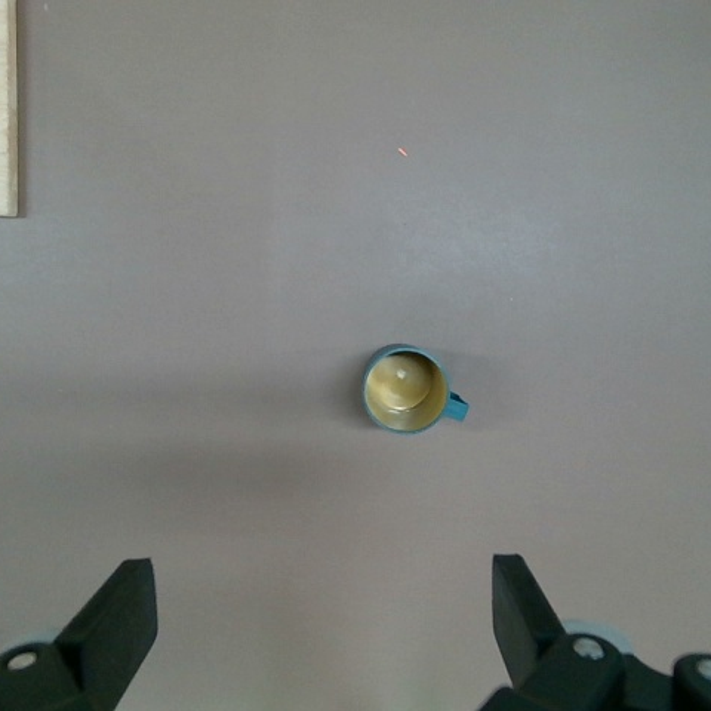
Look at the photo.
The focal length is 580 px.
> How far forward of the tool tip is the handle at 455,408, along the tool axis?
39.7 centimeters.
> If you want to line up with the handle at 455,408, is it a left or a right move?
Right.
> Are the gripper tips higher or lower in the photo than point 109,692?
Higher.
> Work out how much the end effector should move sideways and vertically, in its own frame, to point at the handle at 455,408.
Right by 10.6 centimeters / down by 3.6 centimeters.
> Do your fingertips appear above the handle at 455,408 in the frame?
No.
